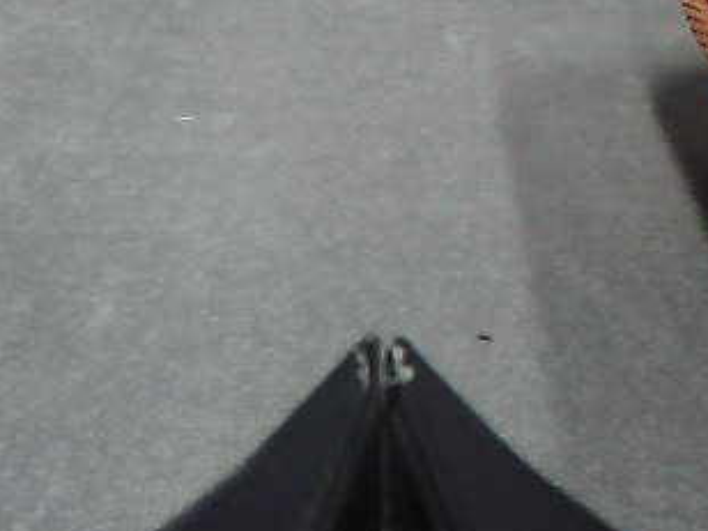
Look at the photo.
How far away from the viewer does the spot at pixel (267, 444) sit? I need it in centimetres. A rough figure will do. 10 cm
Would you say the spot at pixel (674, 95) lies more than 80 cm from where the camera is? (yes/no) No
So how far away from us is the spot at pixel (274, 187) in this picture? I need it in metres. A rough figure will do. 0.36 m
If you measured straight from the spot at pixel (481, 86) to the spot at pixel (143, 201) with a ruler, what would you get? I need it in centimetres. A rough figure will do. 15 cm
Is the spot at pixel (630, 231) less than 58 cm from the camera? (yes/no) Yes
